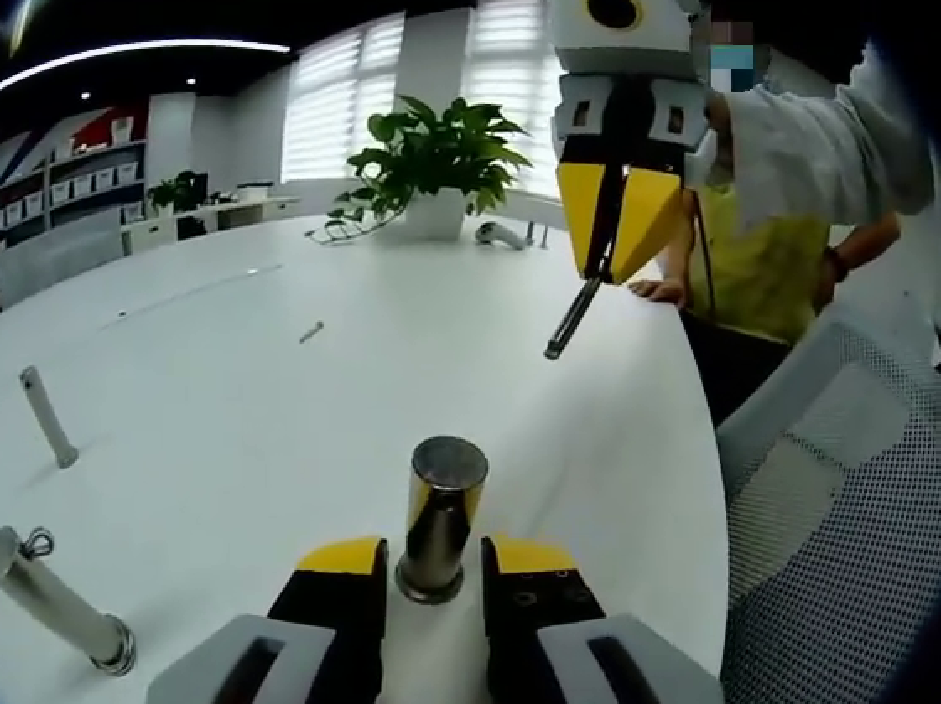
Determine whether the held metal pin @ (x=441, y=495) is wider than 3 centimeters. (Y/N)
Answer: N
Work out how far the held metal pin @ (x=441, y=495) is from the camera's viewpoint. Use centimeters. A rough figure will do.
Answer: Around 9 centimeters
